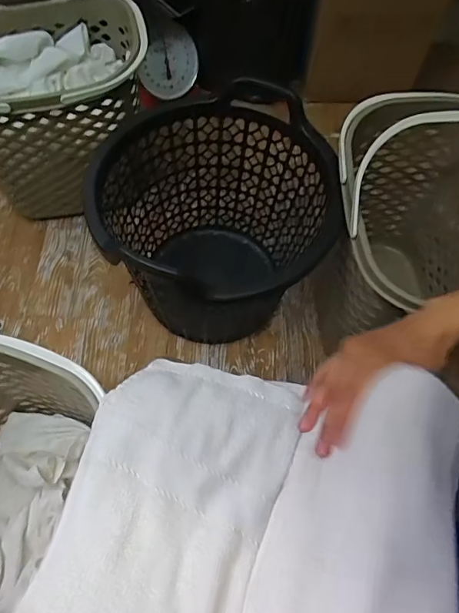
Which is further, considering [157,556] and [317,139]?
[317,139]

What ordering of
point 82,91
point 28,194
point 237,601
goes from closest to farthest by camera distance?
point 237,601, point 82,91, point 28,194

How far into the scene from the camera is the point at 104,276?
1.11 meters

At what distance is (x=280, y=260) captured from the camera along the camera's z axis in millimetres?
1115

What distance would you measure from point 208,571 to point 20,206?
1.03 m

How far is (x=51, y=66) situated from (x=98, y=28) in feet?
0.47

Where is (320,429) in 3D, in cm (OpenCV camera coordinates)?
(8.2, 11.4, 41.1)

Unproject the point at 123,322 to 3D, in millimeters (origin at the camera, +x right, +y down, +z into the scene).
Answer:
(-261, 42, 1059)

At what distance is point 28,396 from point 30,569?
11.15 inches

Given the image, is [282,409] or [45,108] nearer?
[282,409]

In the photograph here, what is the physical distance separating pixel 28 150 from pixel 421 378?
94.2 centimetres

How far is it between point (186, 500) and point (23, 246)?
1056 mm

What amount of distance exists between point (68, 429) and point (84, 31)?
0.91 meters

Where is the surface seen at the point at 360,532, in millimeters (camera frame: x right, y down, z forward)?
(101, 177, 344)

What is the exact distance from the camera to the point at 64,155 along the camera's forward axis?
1009 mm

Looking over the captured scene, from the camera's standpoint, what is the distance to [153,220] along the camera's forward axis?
1096 millimetres

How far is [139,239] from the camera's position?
104.1cm

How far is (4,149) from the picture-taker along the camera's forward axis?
0.96 meters

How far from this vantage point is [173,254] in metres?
1.12

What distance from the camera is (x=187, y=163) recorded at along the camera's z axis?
103.3cm

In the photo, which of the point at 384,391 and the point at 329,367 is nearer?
the point at 384,391

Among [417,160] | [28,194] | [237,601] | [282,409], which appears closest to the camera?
[237,601]

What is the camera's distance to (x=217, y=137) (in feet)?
3.24
